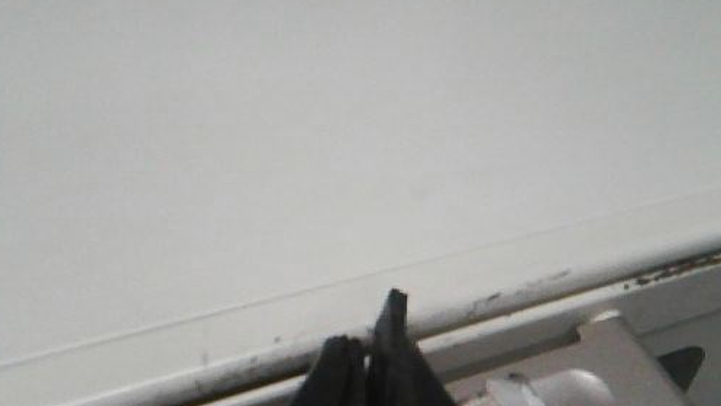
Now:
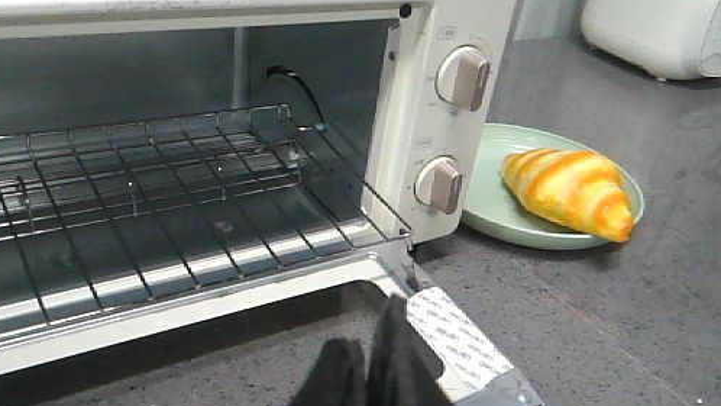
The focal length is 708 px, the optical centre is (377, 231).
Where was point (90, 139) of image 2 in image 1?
hidden
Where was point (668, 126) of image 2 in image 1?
out of view
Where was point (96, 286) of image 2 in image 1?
out of view
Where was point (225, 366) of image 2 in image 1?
out of view
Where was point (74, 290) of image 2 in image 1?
out of view
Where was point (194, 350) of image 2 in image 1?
out of view
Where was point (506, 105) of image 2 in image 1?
out of view
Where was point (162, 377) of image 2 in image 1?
out of view
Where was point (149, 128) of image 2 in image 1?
hidden
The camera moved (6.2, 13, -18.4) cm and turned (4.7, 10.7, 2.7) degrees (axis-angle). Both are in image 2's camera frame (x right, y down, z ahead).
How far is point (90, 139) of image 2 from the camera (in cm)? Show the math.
Same point in image 1: hidden, so can't triangulate
Depth ≈ 52.8 cm
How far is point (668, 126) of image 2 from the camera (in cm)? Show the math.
Same point in image 1: out of view, so can't triangulate
Depth ≈ 81.4 cm
